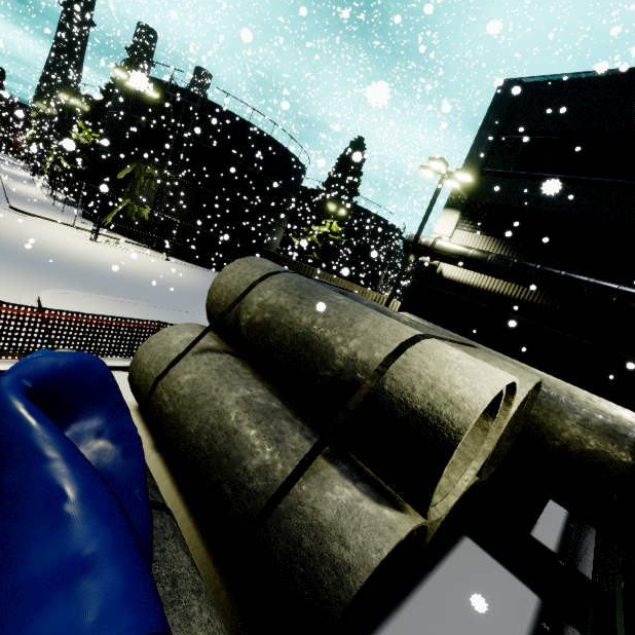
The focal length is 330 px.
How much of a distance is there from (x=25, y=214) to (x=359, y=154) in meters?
24.7

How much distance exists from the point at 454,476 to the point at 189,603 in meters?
3.91

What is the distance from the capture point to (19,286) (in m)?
10.4

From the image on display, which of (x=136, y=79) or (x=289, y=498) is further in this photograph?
(x=289, y=498)

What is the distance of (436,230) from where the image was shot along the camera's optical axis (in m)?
16.7

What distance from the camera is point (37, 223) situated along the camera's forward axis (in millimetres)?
20100

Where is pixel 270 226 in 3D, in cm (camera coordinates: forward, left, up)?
(3161, 447, 875)

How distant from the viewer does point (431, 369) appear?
3929 mm

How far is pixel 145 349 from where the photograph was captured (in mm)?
6236

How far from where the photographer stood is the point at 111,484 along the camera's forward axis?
2.50 m

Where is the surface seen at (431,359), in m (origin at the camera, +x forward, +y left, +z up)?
(4.04, -1.40, -0.51)

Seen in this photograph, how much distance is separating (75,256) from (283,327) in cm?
1629

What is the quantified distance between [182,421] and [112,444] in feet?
6.76

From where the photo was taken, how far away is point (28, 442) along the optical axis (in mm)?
2095

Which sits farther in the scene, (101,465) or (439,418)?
(439,418)

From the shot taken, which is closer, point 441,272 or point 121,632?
point 121,632

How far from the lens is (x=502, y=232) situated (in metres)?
14.9

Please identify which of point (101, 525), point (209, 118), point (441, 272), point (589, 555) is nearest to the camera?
point (101, 525)

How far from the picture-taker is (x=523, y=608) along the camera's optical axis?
18.5 feet

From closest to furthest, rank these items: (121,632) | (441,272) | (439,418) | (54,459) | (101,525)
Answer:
(121,632) < (101,525) < (54,459) < (439,418) < (441,272)

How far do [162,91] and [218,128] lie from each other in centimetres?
467

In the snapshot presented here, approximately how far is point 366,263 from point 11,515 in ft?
140

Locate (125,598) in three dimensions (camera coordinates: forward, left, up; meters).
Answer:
(1.56, 0.92, -1.35)
